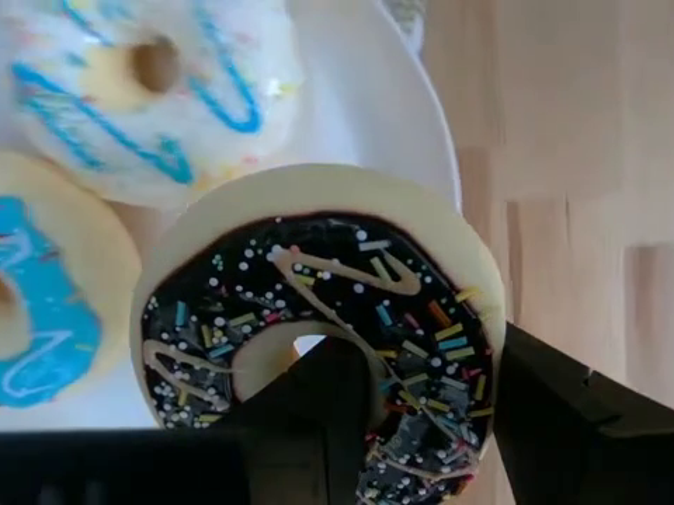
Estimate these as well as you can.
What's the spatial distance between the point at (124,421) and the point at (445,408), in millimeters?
137 mm
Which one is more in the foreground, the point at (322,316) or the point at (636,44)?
the point at (322,316)
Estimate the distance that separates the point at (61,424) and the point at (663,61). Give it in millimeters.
254 mm
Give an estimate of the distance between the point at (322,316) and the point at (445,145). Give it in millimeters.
79 mm
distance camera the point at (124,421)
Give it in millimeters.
174 mm
